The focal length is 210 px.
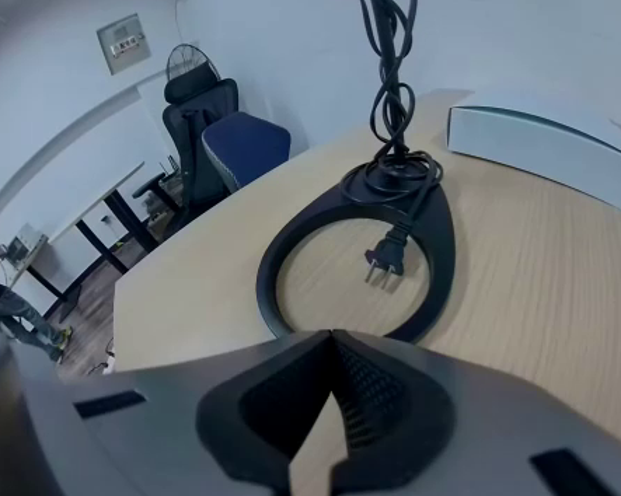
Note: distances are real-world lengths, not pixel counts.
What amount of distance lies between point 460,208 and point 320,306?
0.148 meters

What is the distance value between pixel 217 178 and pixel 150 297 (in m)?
0.937

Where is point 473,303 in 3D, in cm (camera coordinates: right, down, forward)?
(9.7, 3.6, 10.6)

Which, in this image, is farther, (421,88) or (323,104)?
(323,104)

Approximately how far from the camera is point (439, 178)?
0.162 meters

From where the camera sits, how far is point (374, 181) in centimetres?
17.9

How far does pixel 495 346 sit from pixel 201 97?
1449 mm

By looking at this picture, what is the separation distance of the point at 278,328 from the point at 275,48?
147.4 centimetres

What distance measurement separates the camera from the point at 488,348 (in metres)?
0.087

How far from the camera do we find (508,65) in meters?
0.320

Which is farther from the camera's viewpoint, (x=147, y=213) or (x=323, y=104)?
(x=147, y=213)

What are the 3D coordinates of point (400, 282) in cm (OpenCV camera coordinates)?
(5.9, 2.4, 13.3)

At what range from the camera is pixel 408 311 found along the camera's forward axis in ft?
0.387

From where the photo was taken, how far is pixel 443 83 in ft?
1.686

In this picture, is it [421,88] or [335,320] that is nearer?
[335,320]

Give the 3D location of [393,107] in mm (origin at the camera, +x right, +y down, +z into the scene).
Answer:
(68, -119, 148)

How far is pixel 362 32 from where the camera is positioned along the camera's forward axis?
0.580 metres

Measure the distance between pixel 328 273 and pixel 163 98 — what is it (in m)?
2.728

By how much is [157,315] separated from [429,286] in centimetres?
23.7

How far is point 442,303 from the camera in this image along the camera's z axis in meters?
0.103

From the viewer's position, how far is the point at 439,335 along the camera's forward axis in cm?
10.3

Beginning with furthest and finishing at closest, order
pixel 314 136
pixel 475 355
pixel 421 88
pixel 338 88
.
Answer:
pixel 314 136 > pixel 338 88 > pixel 421 88 > pixel 475 355

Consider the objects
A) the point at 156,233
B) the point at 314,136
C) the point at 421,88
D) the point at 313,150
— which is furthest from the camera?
the point at 156,233
